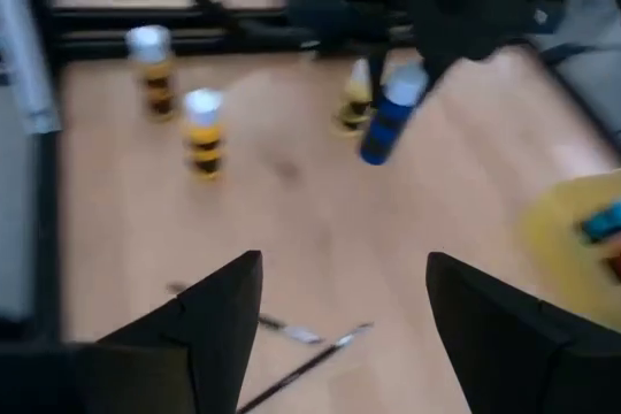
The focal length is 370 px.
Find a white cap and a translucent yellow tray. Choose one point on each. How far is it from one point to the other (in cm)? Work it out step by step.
White cap: pixel (147, 38), depth ≈ 34.5 cm
Translucent yellow tray: pixel (592, 294), depth ≈ 36.8 cm
Gap in the image plane ≈ 49.6 cm
Depth gap = 36.8 − 34.5 = 2.3 cm
Distance = √(gap in the image plane² + depth gap²) = √(49.6² + 2.3²) = 49.7 cm
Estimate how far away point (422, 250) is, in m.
0.405
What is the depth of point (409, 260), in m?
0.395
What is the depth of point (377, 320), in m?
0.355
